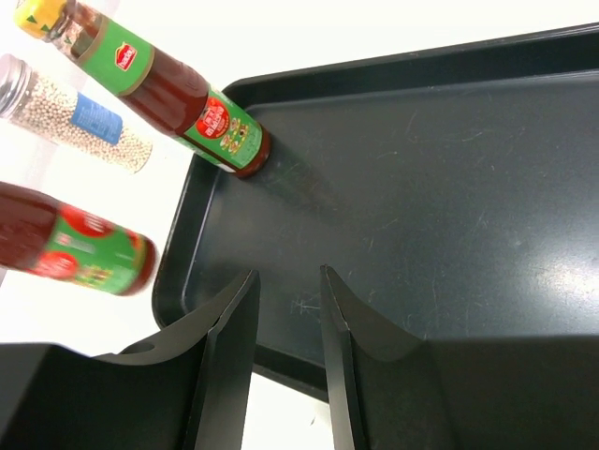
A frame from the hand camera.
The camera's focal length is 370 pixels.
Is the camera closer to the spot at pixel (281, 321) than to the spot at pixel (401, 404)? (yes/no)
no
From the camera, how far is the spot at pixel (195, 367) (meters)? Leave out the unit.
0.059
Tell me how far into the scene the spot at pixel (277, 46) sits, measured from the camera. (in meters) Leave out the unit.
0.370
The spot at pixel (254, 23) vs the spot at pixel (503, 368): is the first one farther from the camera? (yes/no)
yes
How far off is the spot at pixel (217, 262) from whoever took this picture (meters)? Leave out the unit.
0.331
